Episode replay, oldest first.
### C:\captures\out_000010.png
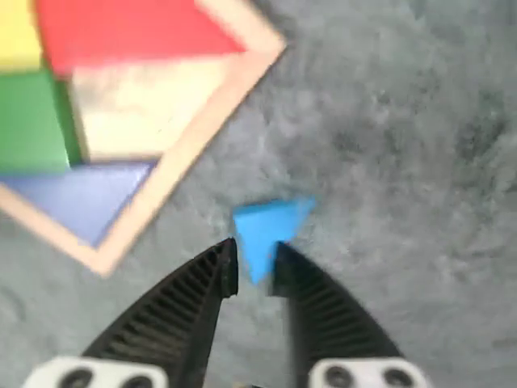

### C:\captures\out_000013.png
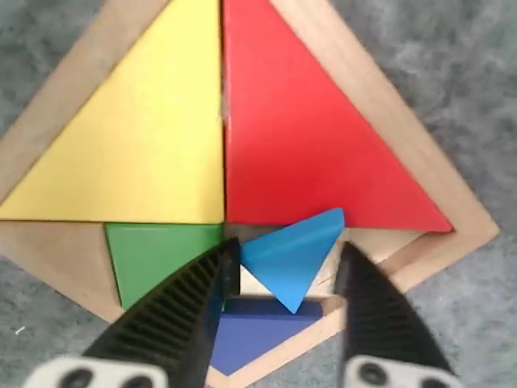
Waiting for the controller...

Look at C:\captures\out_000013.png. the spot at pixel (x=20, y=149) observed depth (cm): 10
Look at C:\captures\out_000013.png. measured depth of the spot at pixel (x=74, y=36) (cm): 9
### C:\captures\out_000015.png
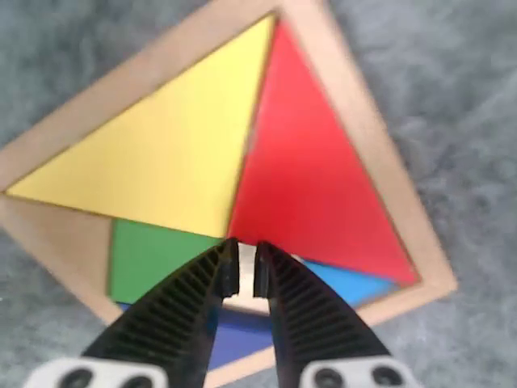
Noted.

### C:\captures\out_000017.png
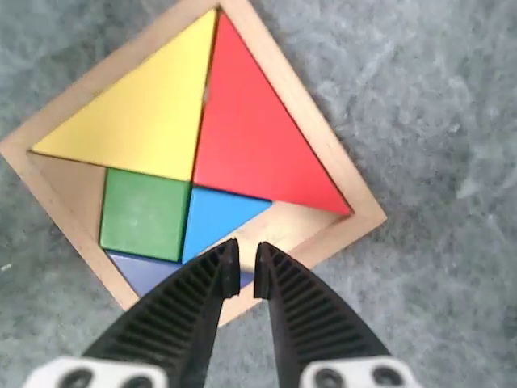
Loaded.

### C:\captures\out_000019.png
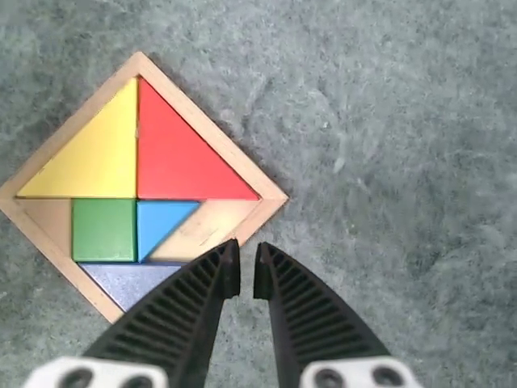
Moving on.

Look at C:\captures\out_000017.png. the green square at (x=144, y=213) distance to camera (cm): 16
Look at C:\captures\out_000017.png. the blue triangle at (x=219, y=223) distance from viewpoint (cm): 16
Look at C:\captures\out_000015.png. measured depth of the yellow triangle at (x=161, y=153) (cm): 11
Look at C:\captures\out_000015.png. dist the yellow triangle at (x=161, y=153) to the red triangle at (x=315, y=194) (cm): 5
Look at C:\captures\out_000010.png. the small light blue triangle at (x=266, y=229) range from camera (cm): 15
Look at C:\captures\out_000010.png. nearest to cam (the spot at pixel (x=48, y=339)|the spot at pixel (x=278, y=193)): spot at pixel (x=278, y=193)
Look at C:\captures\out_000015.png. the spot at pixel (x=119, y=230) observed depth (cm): 12
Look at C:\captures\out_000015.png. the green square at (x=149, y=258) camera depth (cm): 12
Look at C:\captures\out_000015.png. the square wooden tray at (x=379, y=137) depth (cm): 11
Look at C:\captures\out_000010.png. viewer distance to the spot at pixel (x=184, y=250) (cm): 17
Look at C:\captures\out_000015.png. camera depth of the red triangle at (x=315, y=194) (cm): 11
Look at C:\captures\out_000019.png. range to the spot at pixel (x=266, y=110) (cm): 21
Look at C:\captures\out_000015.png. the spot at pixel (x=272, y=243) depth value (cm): 12
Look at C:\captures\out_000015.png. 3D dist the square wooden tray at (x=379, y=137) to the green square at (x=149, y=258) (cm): 8
